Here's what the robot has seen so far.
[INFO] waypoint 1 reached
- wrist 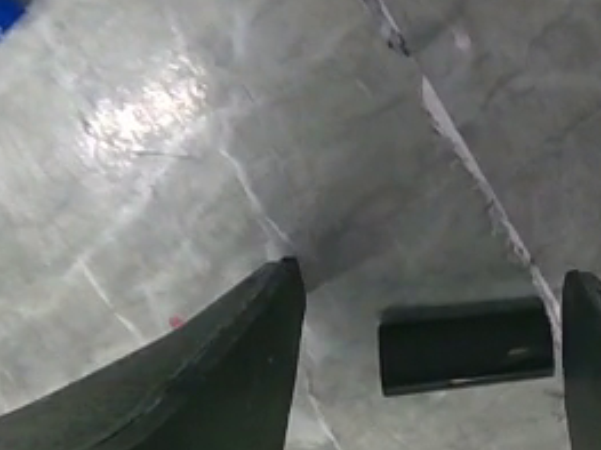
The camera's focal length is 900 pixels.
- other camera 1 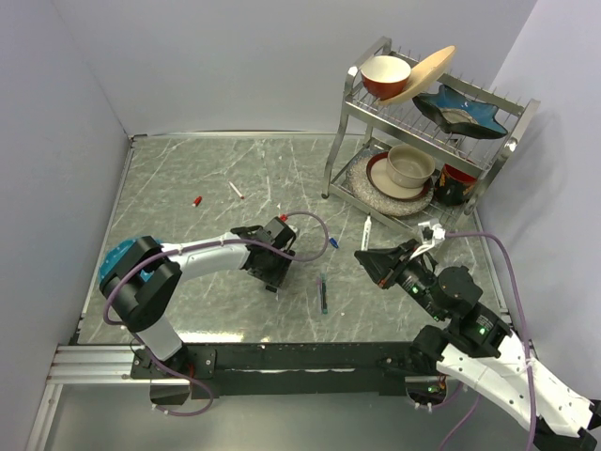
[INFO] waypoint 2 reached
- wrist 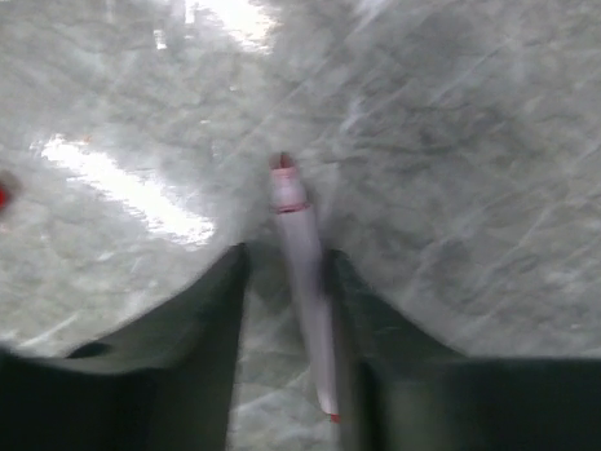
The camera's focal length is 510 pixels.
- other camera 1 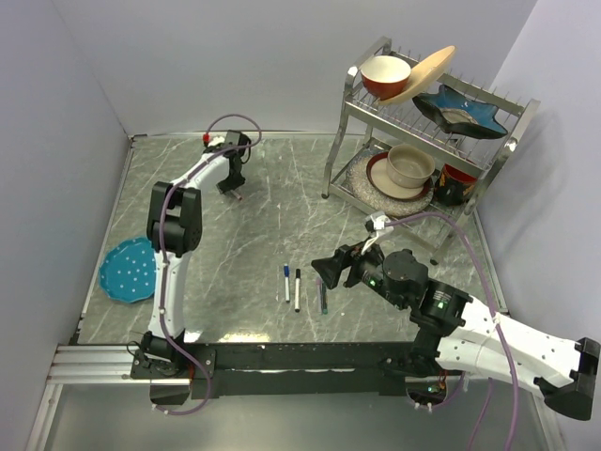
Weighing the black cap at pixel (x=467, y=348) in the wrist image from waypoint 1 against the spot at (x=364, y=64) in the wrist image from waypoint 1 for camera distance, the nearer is the spot at (x=364, y=64) in the wrist image from waypoint 1.
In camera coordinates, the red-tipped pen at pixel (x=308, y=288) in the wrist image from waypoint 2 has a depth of 156 mm.
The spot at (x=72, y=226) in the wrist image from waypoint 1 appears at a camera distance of 155 mm.
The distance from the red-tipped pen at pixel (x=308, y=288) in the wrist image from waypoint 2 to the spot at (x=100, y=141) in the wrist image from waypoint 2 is 75 mm.
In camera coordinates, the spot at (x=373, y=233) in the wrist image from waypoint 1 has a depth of 151 mm.
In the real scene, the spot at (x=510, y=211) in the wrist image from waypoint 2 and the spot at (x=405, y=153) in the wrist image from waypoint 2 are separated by 36 mm, point to point.
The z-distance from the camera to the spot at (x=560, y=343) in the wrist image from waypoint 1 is 156 mm.
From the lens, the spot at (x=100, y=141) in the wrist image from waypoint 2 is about 144 mm away.
